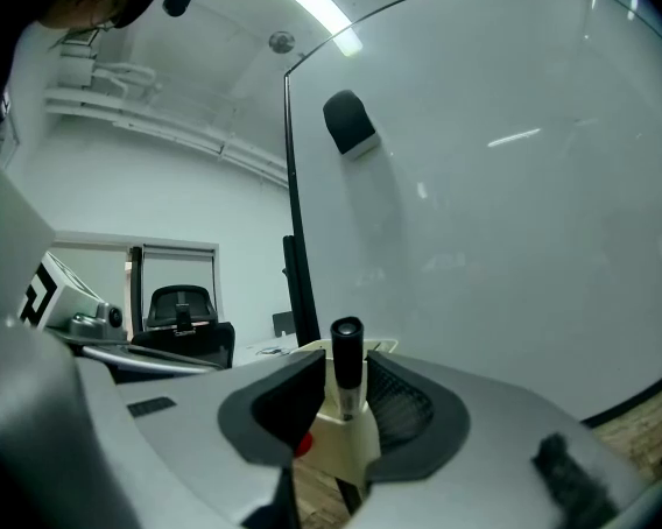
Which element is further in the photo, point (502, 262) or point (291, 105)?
point (291, 105)

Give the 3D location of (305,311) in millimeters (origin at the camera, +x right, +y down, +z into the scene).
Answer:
(-37, 70, 256)

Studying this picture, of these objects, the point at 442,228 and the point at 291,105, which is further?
the point at 291,105

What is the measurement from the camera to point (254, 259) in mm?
1991

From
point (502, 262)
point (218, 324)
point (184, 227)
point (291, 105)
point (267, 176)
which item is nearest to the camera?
point (502, 262)

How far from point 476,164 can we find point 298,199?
0.249 meters

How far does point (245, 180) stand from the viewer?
6.940 feet

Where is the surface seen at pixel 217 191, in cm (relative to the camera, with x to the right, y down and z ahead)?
(-132.9, -84.1, 179.5)

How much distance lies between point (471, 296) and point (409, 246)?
0.078 m

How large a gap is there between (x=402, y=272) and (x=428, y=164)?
121 millimetres

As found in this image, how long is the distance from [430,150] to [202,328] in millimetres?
1029

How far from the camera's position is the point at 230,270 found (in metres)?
1.738

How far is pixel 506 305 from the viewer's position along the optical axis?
0.111m

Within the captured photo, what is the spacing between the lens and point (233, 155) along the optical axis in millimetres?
1720

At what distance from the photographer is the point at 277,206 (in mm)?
2452

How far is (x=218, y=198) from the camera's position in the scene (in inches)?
70.65

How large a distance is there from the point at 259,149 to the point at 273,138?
0.750 m

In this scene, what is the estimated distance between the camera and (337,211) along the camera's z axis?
0.231 meters

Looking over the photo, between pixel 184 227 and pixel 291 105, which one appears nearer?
pixel 291 105

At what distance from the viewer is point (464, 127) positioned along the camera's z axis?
0.131 meters

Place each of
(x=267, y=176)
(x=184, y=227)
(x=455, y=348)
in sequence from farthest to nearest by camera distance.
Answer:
(x=267, y=176), (x=184, y=227), (x=455, y=348)

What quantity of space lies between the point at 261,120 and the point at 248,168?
2.592 feet

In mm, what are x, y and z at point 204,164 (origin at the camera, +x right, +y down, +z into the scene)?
(-1511, -1170, 1700)
